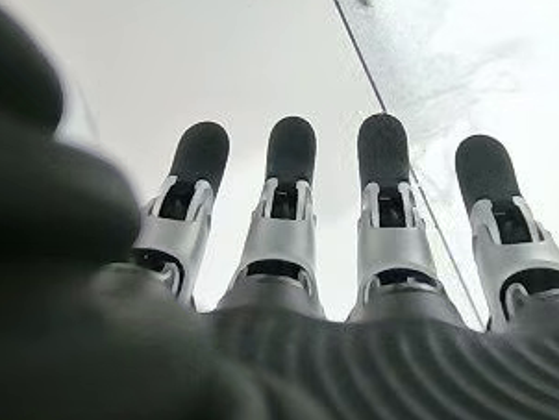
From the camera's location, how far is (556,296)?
81 millimetres

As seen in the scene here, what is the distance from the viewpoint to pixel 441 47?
0.55 metres

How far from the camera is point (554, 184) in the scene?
0.58 meters

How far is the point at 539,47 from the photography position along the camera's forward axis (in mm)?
516

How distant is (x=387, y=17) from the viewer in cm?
54.6

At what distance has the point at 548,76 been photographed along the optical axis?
527mm

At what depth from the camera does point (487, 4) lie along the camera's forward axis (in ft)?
1.68

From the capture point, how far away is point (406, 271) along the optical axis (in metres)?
0.10

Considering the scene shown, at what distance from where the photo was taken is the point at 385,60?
570 mm
